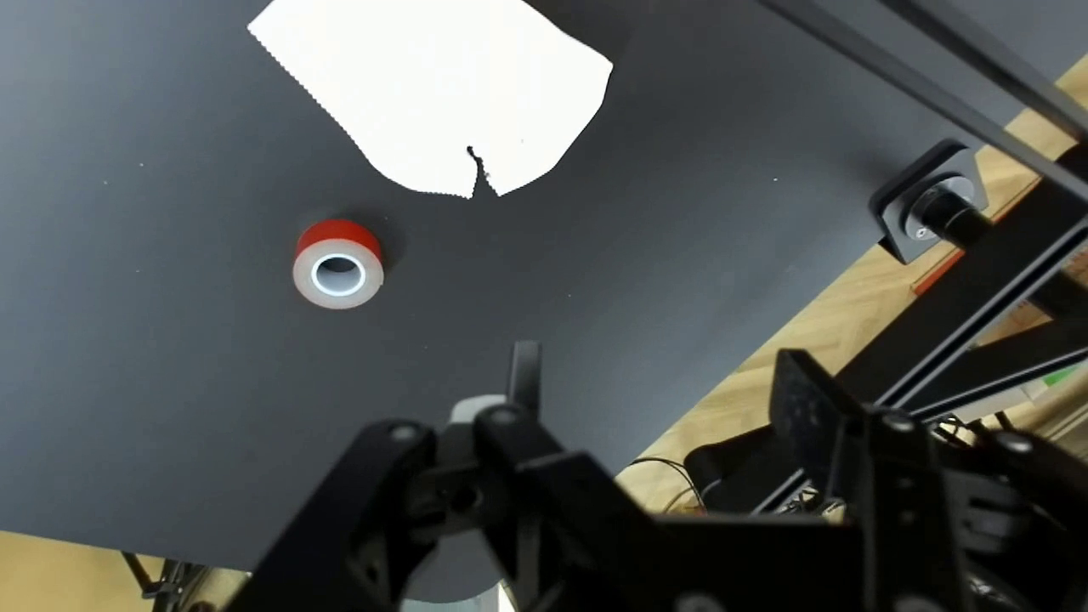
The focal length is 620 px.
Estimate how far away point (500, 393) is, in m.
0.51
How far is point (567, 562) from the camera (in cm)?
8.5
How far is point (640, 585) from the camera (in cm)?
7.3
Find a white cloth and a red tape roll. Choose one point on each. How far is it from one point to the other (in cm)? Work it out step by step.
White cloth: at (439, 77), depth ≈ 34.6 cm
Red tape roll: at (337, 273), depth ≈ 38.9 cm
Gap across the image ≈ 12.8 cm
Depth gap = 38.9 - 34.6 = 4.3 cm
Straight-line distance = √(gap across the image² + depth gap²) = √(12.8² + 4.3²) = 13.5 cm
